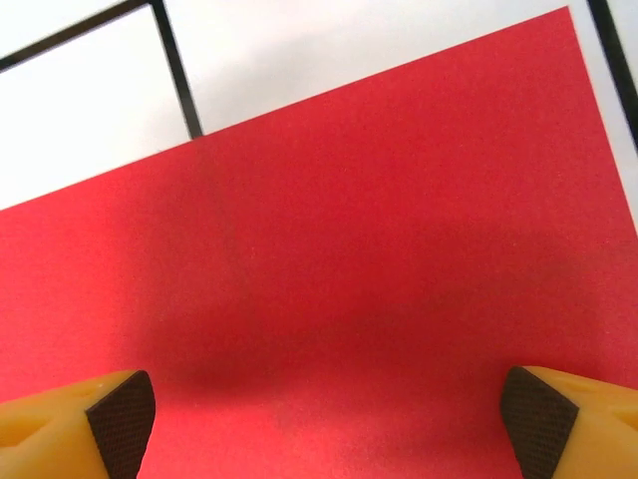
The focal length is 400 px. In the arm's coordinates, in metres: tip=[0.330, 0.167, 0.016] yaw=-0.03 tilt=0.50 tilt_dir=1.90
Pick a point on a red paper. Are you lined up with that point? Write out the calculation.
Red paper: pixel (329, 273)
Going straight down, the gripper lands at: (332, 380)
Offset right in the image: about 0.000 m
Offset up in the image: about 0.027 m
Image right, in the arm's axes = (cos(yaw), sin(yaw)) = (cos(-0.03), sin(-0.03)) = (1.000, -0.030)
Image up, in the arm's axes = (-sin(yaw), cos(yaw)) = (0.030, 1.000)
Move = offset right * image right + offset up * image up = 0.000 * (1.000, -0.030) + 0.027 * (0.030, 1.000) = (0.001, 0.027) m
Goal = tip + move = (0.330, 0.167) + (0.001, 0.027) = (0.331, 0.194) m
Distance to move = sqrt(0.001^2 + 0.027^2) = 0.027 m
Lined up (within 0.02 m)? 0.027 >= 0.02, so no
